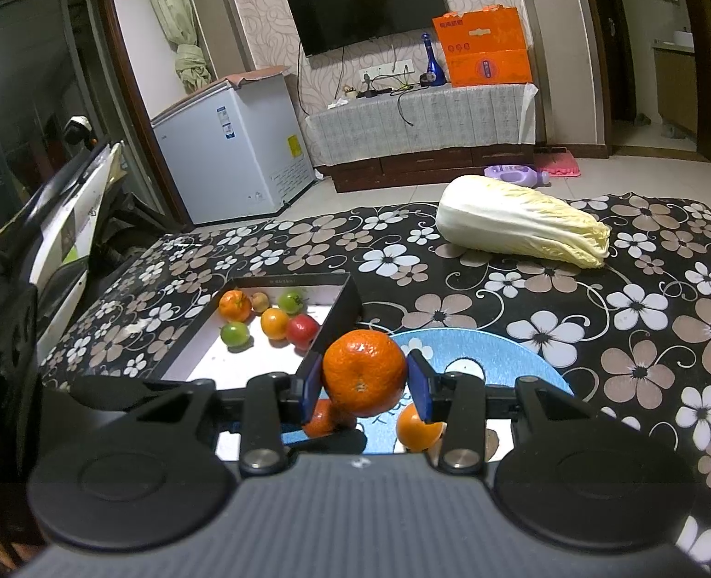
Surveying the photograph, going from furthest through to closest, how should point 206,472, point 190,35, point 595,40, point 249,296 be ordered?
point 190,35, point 595,40, point 249,296, point 206,472

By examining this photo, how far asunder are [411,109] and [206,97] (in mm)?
1150

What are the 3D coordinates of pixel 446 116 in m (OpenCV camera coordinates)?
(0.445, -0.842, 1.482)

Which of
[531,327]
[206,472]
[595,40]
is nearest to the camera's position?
[206,472]

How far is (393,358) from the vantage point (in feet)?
0.429

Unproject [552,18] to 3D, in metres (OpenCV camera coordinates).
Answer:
(1.077, -1.471, 1.180)

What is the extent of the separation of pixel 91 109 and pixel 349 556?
2.723m

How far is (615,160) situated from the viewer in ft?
4.969

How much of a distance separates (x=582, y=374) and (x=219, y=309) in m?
0.380

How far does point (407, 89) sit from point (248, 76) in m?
0.903

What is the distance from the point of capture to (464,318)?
0.314 metres

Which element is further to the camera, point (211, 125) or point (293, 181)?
point (293, 181)

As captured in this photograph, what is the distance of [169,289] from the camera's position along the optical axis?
549 millimetres

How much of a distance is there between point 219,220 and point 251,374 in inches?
82.64

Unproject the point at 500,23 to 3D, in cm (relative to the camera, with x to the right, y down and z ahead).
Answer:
(63.6, -116.2, 106.0)

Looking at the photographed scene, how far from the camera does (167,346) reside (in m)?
0.408

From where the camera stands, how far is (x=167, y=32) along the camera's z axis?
167.8cm

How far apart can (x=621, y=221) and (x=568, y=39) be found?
5.742 feet

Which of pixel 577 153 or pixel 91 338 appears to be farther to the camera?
pixel 577 153

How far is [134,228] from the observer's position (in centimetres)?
132.1

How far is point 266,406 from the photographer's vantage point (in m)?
0.080

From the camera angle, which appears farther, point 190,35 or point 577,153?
point 190,35

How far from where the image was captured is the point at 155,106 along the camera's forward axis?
6.098 feet
